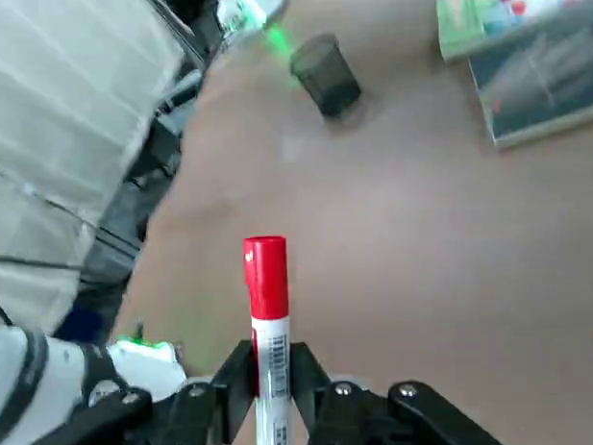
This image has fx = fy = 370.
the point at 236,231 distance from viewpoint	63.0 centimeters
depth at the point at 228,130	84.1 centimeters
camera depth of the black pen holder @ 325,77	59.2 centimeters
depth at the point at 350,143	58.7 centimeters
nearer of the point at 311,159 and the point at 103,213	The point at 311,159
distance between the point at 218,86 and the black pen holder @ 325,77	50.4 centimeters
Distance (the point at 103,213, the point at 311,159)	106.8 centimeters
